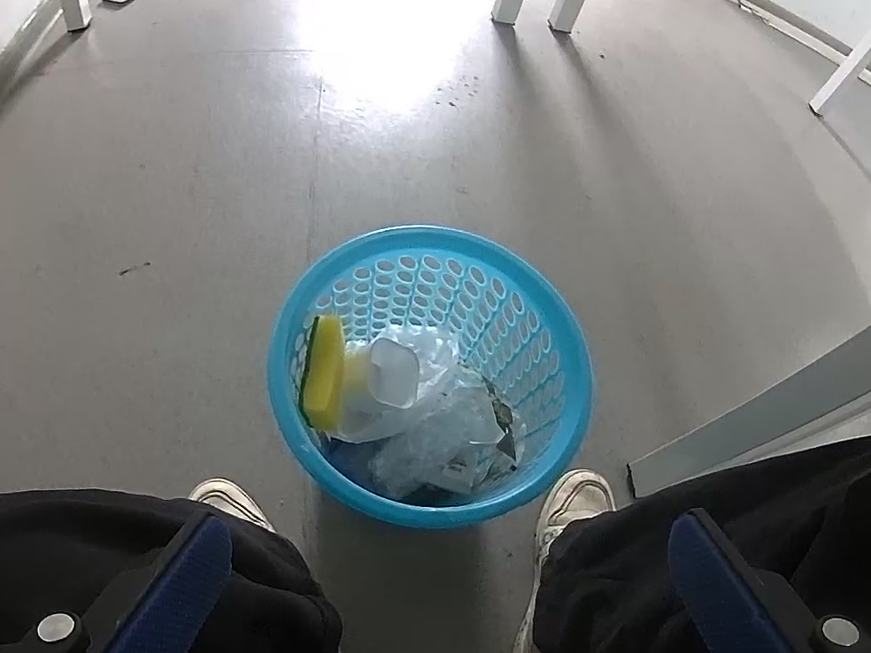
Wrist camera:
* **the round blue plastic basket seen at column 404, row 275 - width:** 26.8 centimetres
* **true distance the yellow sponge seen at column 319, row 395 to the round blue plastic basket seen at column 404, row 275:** 15.5 centimetres
